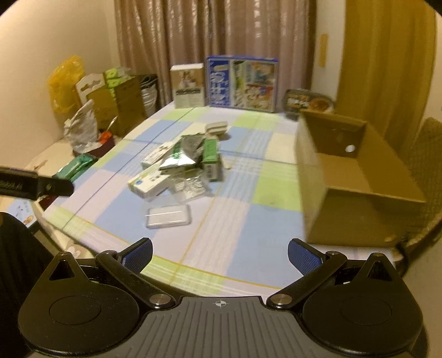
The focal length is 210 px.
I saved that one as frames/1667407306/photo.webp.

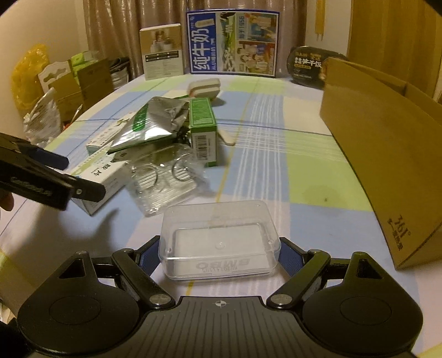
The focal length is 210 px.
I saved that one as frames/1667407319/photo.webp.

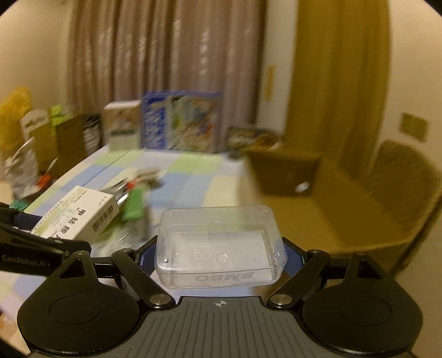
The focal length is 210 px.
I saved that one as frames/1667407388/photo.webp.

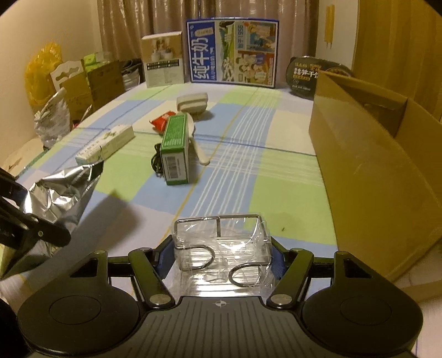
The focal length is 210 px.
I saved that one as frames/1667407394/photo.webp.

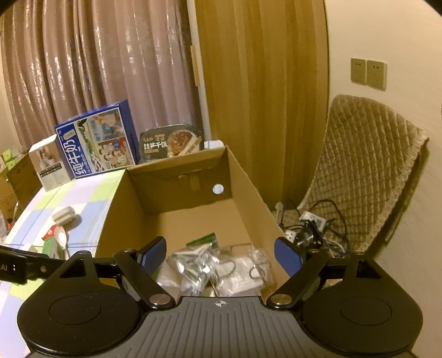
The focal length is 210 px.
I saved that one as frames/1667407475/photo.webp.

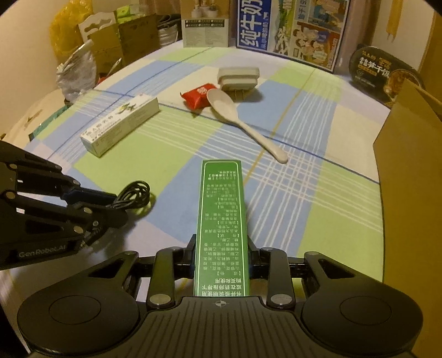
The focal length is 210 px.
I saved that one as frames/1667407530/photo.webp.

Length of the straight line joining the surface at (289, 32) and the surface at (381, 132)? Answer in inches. About 13.8 inches.
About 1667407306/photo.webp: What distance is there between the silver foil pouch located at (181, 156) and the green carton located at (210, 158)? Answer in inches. About 2.8 inches.
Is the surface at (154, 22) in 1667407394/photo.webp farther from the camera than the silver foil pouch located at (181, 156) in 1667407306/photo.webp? Yes.
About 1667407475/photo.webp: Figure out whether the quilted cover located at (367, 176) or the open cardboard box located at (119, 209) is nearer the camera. The open cardboard box.
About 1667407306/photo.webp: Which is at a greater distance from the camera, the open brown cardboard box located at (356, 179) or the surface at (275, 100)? The surface at (275, 100).
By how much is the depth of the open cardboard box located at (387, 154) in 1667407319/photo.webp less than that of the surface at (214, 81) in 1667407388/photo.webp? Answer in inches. 50.3 inches.
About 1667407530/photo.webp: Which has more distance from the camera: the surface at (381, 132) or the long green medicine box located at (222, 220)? The surface at (381, 132).
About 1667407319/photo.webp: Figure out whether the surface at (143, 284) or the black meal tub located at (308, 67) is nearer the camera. The surface at (143, 284).
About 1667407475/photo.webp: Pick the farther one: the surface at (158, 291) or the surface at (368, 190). The surface at (368, 190).
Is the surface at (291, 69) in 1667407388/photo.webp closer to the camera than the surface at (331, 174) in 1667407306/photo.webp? No.
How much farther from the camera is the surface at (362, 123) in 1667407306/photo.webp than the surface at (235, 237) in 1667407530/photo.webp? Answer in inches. 13.8 inches.
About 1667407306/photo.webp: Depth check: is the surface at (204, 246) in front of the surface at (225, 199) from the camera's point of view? Yes.
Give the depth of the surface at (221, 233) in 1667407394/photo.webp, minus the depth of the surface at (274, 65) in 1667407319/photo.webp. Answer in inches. -15.9 inches.
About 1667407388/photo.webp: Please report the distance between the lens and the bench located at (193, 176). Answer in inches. About 23.7 inches.
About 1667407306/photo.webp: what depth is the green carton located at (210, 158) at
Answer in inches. About 17.7 inches.
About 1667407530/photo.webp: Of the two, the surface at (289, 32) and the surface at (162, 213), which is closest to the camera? The surface at (162, 213).
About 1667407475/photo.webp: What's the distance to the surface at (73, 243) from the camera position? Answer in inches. About 15.6 inches.
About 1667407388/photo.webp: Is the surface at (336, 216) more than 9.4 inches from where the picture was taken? Yes.
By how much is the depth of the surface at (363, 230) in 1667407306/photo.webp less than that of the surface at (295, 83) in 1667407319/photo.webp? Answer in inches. 10.1 inches.
